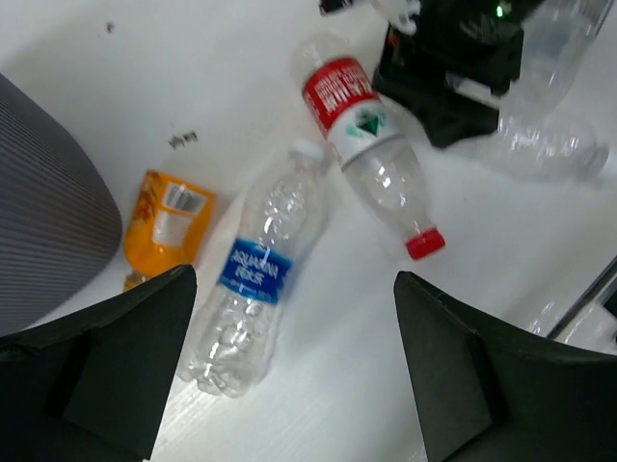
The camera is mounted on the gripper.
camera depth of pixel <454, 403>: 88 mm.
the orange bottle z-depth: 311 mm.
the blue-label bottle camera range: 297 mm.
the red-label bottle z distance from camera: 317 mm.
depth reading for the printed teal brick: Not visible.
